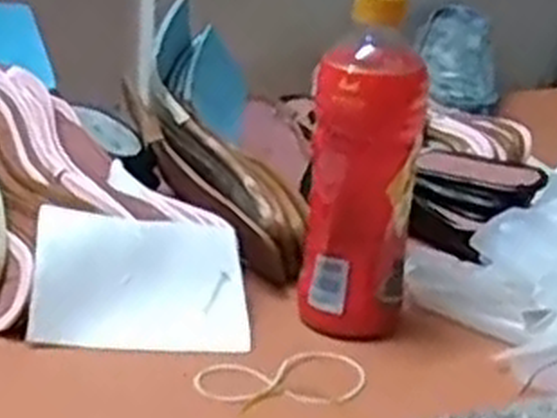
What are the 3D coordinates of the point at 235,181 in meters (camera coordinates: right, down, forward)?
(-0.029, -0.019, 0.702)

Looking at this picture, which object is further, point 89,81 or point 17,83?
point 89,81

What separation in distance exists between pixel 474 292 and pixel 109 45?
51.1 cm

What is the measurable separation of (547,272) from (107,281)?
0.275 meters

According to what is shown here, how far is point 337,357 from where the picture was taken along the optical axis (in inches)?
23.38

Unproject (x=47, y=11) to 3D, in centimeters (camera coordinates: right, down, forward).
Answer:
(-22.3, -19.2, 100.5)

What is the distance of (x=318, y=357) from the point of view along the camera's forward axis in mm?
591

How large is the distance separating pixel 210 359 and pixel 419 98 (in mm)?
189

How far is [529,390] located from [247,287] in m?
0.187

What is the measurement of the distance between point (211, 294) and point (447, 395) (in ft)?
0.504

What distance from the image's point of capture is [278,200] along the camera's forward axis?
2.268 feet

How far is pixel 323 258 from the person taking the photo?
0.617 metres

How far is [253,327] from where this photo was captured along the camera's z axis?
0.621m

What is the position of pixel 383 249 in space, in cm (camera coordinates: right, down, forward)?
(6.2, 2.4, 60.4)

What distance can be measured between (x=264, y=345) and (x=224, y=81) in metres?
0.265

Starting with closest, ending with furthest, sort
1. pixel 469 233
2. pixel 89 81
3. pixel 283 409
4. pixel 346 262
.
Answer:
pixel 283 409
pixel 346 262
pixel 469 233
pixel 89 81

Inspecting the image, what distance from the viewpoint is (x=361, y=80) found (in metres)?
0.556

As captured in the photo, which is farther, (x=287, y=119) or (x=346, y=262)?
(x=287, y=119)

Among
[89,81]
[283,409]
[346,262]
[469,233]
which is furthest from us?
[89,81]

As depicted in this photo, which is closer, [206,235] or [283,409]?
[283,409]

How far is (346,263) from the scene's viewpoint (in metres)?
0.605

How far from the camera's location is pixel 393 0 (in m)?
0.549

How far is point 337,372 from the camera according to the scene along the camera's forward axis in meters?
0.576
